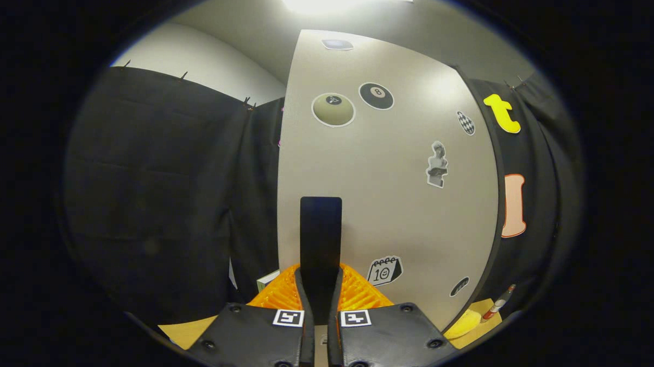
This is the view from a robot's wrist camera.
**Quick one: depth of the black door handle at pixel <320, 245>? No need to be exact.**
Approximately 12 cm.

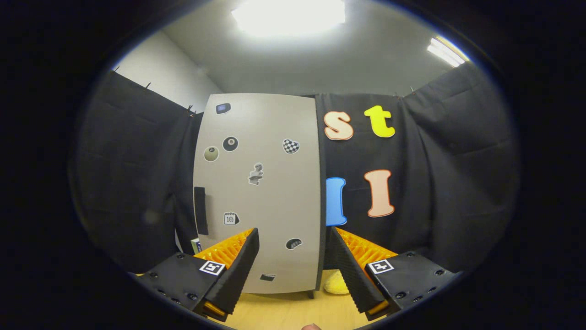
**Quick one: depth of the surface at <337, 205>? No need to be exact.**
Approximately 75 cm.

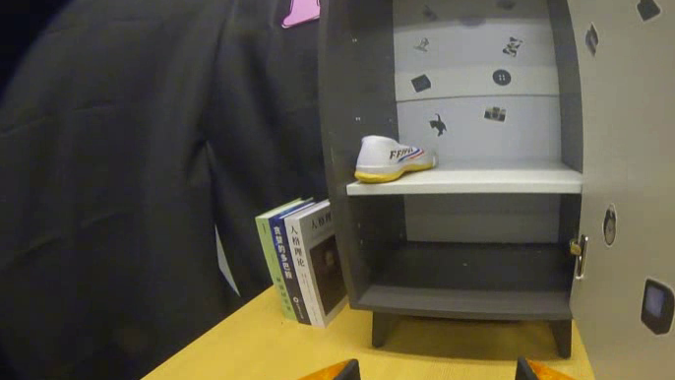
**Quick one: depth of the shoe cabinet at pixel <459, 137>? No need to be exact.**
Approximately 61 cm.

